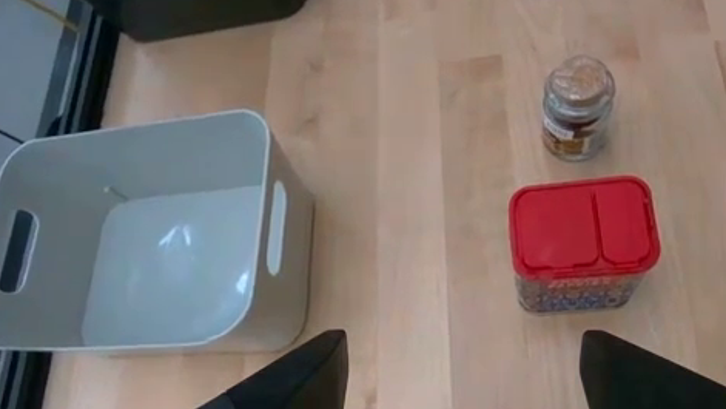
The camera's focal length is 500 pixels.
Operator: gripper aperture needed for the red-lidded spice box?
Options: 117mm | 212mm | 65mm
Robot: 65mm
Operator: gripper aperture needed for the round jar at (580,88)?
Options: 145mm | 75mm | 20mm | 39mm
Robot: 39mm
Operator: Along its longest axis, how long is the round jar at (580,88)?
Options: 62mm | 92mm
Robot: 62mm
